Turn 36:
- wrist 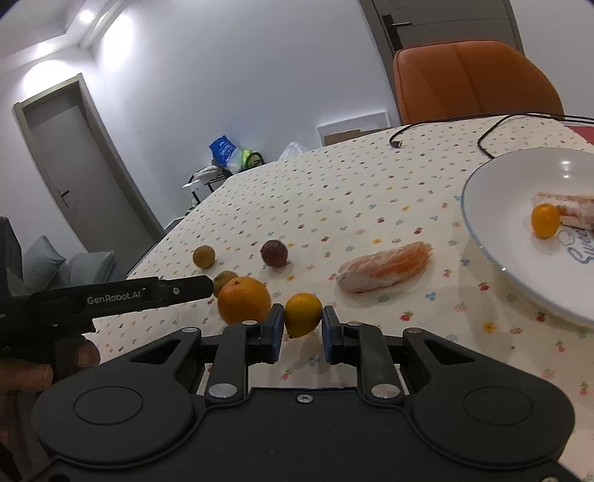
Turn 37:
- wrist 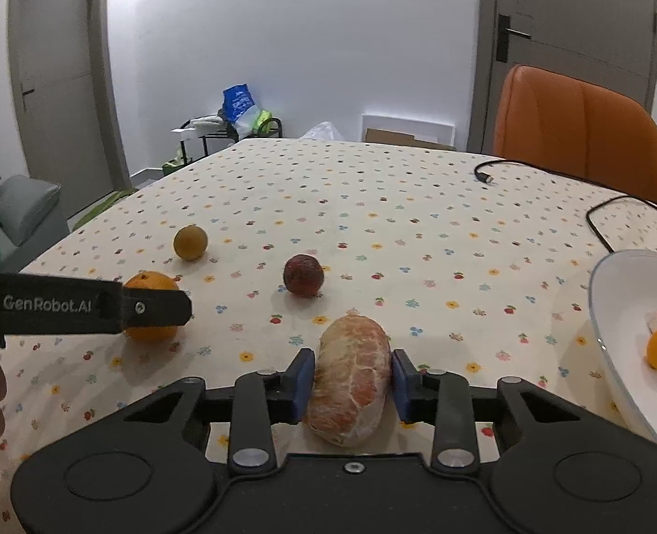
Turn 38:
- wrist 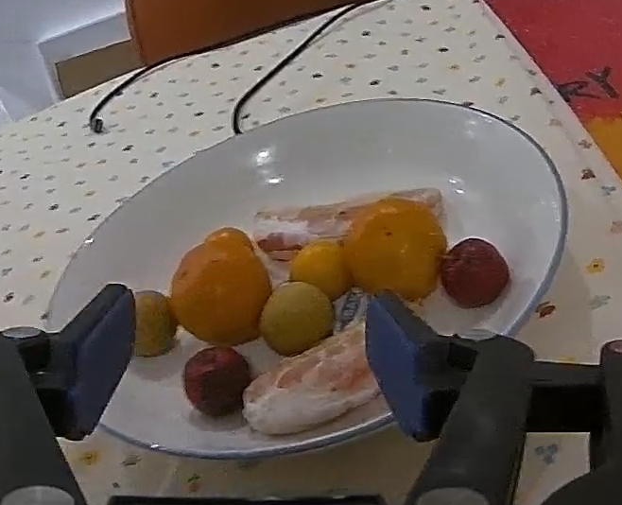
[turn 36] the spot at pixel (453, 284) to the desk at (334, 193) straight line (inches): 8
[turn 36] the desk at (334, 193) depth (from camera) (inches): 13
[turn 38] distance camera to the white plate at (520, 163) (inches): 11
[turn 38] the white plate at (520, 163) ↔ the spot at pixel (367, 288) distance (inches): 3
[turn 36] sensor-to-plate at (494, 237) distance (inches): 6
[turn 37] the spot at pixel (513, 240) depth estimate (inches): 10
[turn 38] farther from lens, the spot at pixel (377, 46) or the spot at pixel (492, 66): spot at pixel (377, 46)
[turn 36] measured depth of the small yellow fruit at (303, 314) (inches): 5
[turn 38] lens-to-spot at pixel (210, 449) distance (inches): 8
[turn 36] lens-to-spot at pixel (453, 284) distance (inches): 7
